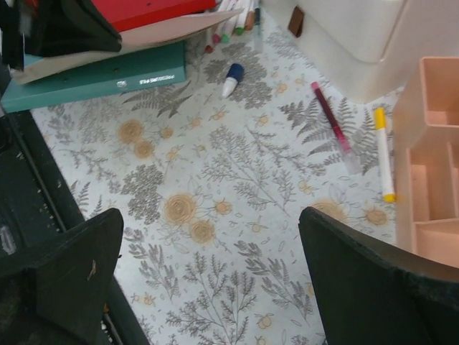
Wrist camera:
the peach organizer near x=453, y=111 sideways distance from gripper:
right: 284 millimeters
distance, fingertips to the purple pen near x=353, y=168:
278 millimeters
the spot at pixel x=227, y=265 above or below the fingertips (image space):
below
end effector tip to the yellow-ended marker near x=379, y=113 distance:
327 millimeters
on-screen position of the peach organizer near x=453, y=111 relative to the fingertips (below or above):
above
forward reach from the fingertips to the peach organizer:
208 millimeters
